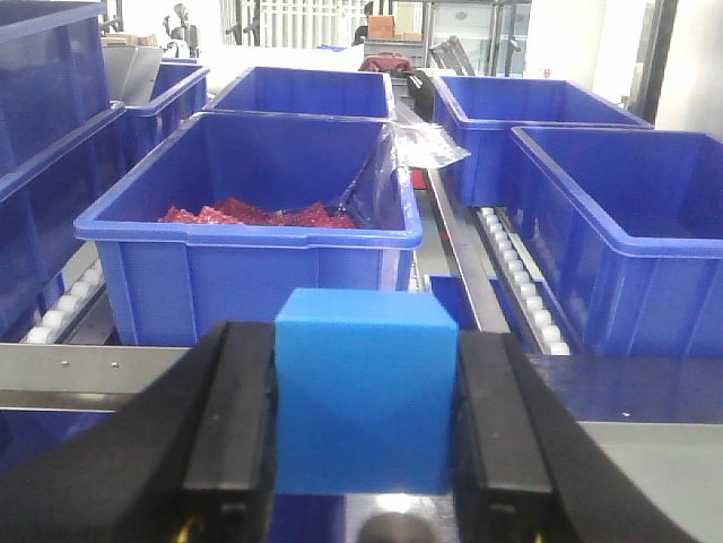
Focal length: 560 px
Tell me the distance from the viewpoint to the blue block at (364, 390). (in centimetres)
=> about 10 cm
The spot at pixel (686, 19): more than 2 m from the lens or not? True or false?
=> false
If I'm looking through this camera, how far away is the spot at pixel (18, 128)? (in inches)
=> about 27 in
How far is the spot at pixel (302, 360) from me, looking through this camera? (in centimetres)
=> about 10 cm
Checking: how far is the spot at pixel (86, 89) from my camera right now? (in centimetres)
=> about 86 cm
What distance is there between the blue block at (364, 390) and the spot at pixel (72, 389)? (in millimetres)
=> about 652 mm
